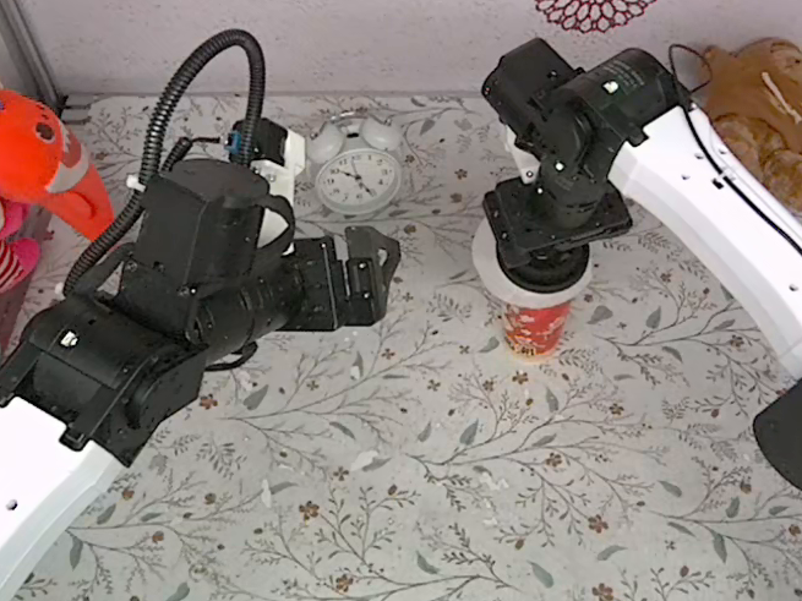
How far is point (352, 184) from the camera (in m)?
1.070
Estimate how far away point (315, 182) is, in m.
1.067
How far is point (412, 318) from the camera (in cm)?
102.6
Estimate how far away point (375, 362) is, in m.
0.987
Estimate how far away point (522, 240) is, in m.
0.755
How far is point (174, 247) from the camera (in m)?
0.500
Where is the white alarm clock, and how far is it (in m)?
(359, 158), 1.051 m
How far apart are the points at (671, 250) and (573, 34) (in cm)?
32.6
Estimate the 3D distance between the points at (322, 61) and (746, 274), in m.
0.796
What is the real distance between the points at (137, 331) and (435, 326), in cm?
55.8
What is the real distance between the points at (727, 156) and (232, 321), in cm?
33.0
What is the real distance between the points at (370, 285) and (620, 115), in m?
0.201
